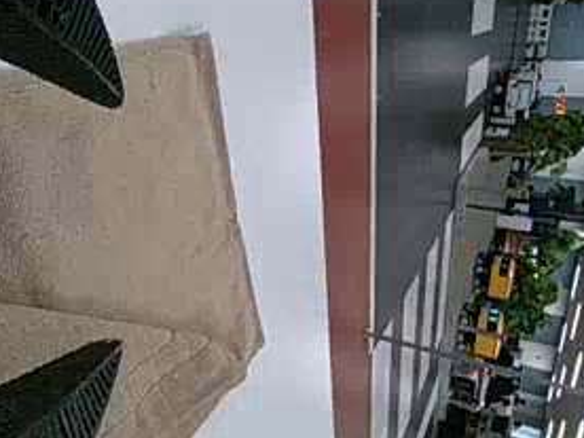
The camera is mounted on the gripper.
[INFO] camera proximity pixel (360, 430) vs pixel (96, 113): Pixel (96, 113)
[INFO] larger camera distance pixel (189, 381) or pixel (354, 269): Pixel (354, 269)
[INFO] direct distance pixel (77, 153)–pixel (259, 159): 20.6 cm
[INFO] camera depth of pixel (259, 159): 46.3 cm
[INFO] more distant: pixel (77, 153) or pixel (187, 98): Pixel (187, 98)
